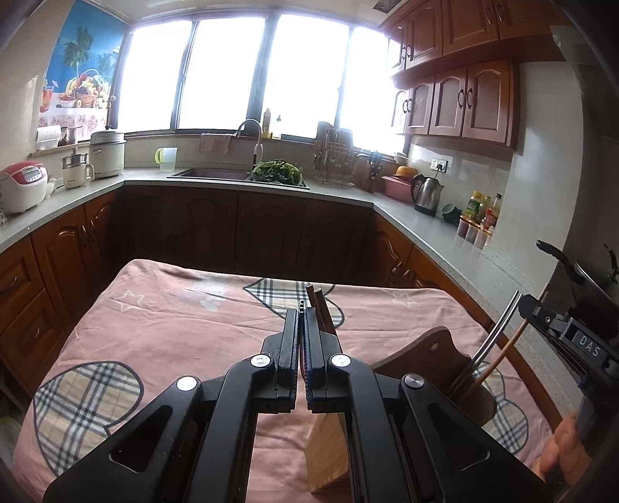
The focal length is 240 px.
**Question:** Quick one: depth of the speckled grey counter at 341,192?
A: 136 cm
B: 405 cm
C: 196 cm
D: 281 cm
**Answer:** A

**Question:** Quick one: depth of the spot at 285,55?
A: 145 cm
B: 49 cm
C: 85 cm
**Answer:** A

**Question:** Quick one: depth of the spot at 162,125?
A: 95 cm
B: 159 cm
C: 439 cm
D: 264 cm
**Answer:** B

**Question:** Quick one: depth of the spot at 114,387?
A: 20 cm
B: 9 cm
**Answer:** A

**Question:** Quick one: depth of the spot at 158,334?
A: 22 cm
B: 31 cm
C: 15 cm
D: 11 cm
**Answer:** B

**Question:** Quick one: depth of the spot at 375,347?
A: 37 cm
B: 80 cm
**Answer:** A

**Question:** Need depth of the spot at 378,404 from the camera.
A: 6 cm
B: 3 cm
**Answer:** A

